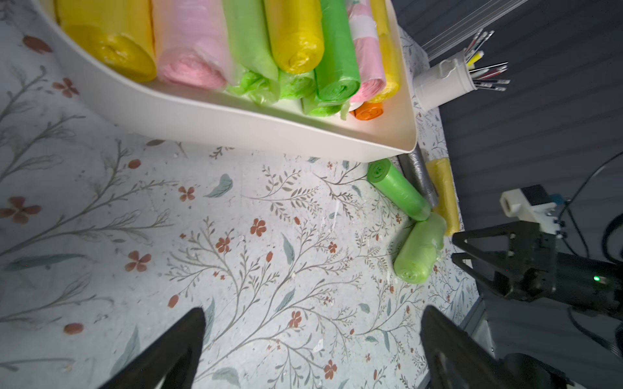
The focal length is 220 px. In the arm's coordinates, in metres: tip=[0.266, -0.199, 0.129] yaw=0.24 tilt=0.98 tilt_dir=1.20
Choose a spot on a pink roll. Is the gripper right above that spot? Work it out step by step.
Pink roll: pixel (193, 57)
Where the gripper would land: (219, 291)
Gap right in the image: about -0.052 m
Gap up in the image: about 0.151 m
Image right, in the arm's axes = (cos(yaw), sin(yaw)) = (cos(0.24), sin(0.24)) = (0.971, 0.238)
Image up, in the arm's axes = (-sin(yaw), cos(yaw)) = (-0.238, 0.971)
Move = gap right * image right + gap up * image up = -0.052 * (0.971, 0.238) + 0.151 * (-0.238, 0.971) = (-0.086, 0.134) m
Goal = tip + move = (0.266, -0.199) + (-0.086, 0.134) = (0.180, -0.065) m
Distance to move = sqrt((-0.086)^2 + 0.134^2) = 0.159 m
Lined up (within 0.02 m)? 0.159 >= 0.02, so no
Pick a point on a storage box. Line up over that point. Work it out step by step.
Storage box: pixel (158, 110)
Where the gripper would land: (219, 291)
Gap right in the image: about -0.065 m
Gap up in the image: about 0.096 m
Image right, in the arm's axes = (cos(yaw), sin(yaw)) = (cos(0.24), sin(0.24)) = (0.971, 0.238)
Image up, in the arm's axes = (-sin(yaw), cos(yaw)) = (-0.238, 0.971)
Move = gap right * image right + gap up * image up = -0.065 * (0.971, 0.238) + 0.096 * (-0.238, 0.971) = (-0.086, 0.078) m
Goal = tip + move = (0.266, -0.199) + (-0.086, 0.078) = (0.180, -0.121) m
Distance to move = sqrt((-0.086)^2 + 0.078^2) = 0.116 m
Lined up to begin with (within 0.02 m)? 0.116 >= 0.02, so no
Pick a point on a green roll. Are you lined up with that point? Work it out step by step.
Green roll: pixel (386, 177)
Where the gripper would land: (219, 291)
Gap right in the image: about 0.215 m
Gap up in the image: about 0.134 m
Image right, in the arm's axes = (cos(yaw), sin(yaw)) = (cos(0.24), sin(0.24)) = (0.971, 0.238)
Image up, in the arm's axes = (-sin(yaw), cos(yaw)) = (-0.238, 0.971)
Move = gap right * image right + gap up * image up = 0.215 * (0.971, 0.238) + 0.134 * (-0.238, 0.971) = (0.177, 0.181) m
Goal = tip + move = (0.266, -0.199) + (0.177, 0.181) = (0.443, -0.018) m
Distance to move = sqrt(0.177^2 + 0.181^2) = 0.253 m
Lined up (within 0.02 m)? 0.253 >= 0.02, so no
